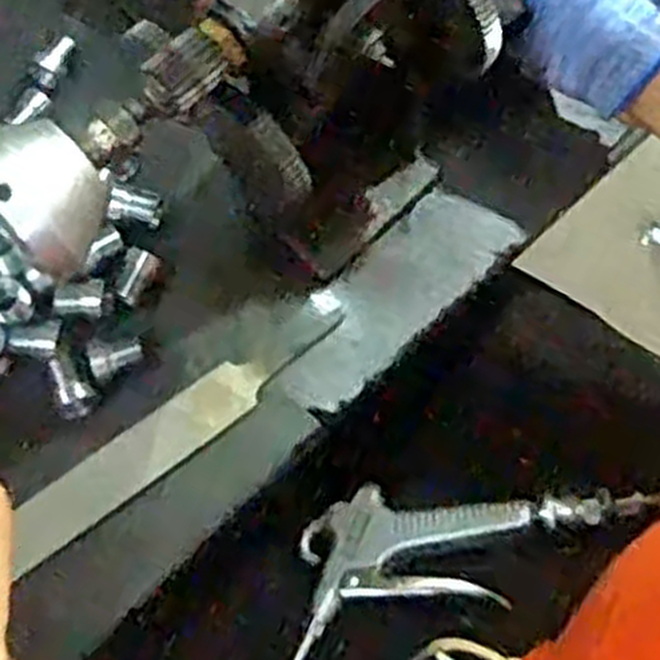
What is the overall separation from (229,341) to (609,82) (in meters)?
0.206

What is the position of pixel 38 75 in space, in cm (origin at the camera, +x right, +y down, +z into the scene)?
(-14.8, -12.8, 47.9)

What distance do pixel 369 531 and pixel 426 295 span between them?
0.531 feet

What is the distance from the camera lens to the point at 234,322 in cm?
44.6

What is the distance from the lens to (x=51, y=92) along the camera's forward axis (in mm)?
478

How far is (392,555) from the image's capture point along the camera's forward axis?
554 mm

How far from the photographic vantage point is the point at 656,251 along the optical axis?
45.91 inches

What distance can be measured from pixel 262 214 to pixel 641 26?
0.614ft

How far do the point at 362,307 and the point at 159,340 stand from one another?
3.67 inches

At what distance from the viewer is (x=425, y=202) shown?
47.4cm

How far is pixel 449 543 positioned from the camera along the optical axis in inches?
21.77

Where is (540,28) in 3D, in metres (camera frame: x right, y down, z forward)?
(0.094, -0.135, 0.434)

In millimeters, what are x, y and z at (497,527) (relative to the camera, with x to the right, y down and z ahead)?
(87, 100, 553)

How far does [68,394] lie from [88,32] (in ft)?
0.639

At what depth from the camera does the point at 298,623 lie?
22.07 inches

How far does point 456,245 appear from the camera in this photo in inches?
18.62

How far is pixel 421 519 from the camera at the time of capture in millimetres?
567
